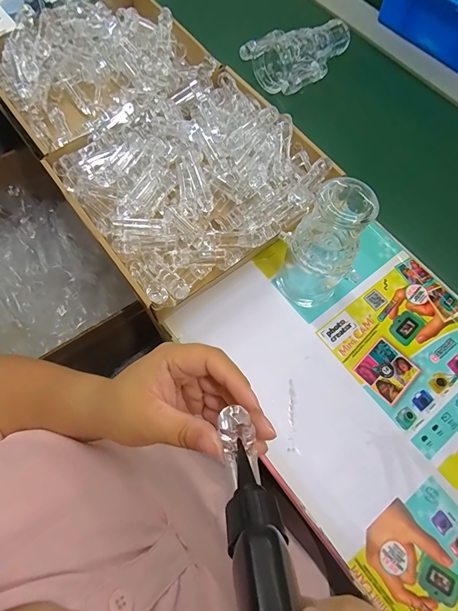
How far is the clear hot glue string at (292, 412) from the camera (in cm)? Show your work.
Edge pixels: (289, 379), (295, 453)
True size ≈ 8.7 cm
Size in pixels = √((295 − 289)² + (453 − 379)²) = 74 px
Focal length ≈ 340 px
Distance = focal length × true size ÷ size in pixels = 340 × 8.7 ÷ 74 = 40.0 cm
